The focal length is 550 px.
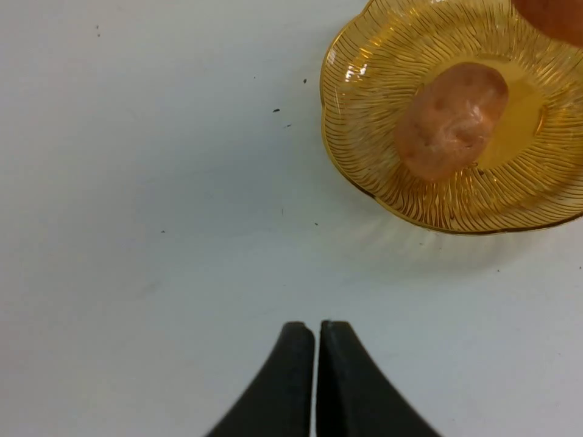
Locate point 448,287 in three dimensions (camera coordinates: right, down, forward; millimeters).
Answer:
(115, 51, 400)

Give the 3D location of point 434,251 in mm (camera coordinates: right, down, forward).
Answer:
(107, 25, 412)

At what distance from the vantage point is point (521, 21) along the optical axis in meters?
0.442

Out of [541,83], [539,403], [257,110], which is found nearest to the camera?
[539,403]

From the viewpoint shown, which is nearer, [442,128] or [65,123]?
[442,128]

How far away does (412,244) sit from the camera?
418 mm

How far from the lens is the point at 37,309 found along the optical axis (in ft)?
1.570

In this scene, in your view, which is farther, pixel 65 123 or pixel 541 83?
pixel 65 123

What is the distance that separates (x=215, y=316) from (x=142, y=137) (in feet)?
0.626

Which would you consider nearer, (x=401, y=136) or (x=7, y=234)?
(x=401, y=136)

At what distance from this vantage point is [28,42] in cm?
60.2

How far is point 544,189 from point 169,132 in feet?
1.061

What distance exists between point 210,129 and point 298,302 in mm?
184

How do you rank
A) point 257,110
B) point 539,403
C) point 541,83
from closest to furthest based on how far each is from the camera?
point 539,403 < point 541,83 < point 257,110

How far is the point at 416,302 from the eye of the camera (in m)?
0.402

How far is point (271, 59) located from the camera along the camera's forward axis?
515 mm

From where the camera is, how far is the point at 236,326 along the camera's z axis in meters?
0.430

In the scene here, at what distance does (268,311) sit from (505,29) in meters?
0.298

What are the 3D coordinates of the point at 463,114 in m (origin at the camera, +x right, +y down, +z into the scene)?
(0.116, -0.070, 0.370)

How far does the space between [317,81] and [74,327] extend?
29.7 centimetres

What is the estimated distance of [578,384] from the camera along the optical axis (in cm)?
35.6

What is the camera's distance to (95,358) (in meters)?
0.449

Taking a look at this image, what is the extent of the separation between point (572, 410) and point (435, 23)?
0.311m
